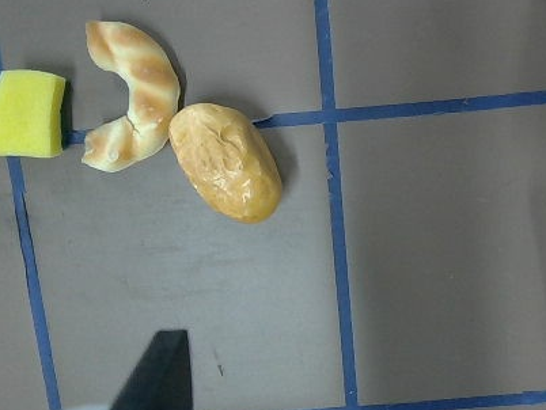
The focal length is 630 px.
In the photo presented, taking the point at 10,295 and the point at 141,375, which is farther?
the point at 10,295

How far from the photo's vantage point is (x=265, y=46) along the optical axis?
464 millimetres

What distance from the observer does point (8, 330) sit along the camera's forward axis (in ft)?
1.66

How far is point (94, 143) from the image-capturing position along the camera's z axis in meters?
0.47

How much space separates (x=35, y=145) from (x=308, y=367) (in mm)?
259

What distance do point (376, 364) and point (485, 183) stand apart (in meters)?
0.16

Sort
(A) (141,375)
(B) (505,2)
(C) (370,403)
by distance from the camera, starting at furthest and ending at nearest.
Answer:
(C) (370,403)
(B) (505,2)
(A) (141,375)

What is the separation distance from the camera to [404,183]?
464 mm

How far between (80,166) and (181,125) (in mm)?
99

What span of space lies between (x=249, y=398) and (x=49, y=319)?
0.17 meters

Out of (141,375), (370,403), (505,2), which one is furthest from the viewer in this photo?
(370,403)

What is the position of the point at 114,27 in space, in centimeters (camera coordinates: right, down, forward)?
(-11.1, -12.5, 45.4)

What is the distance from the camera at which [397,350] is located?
47.6 centimetres

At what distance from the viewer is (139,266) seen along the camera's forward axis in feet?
1.61

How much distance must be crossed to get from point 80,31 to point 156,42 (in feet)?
0.19

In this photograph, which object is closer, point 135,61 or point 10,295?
point 135,61

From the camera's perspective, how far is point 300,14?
1.503 ft

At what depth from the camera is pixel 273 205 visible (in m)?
0.44

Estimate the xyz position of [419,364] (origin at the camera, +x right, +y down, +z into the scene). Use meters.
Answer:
(0.112, 0.123, 0.476)

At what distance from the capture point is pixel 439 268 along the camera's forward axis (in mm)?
467

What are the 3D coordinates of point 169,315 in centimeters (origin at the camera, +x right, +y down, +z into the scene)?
(-7.9, 8.5, 49.2)

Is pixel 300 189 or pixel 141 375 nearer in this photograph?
pixel 141 375

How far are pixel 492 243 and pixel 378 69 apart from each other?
15.6cm
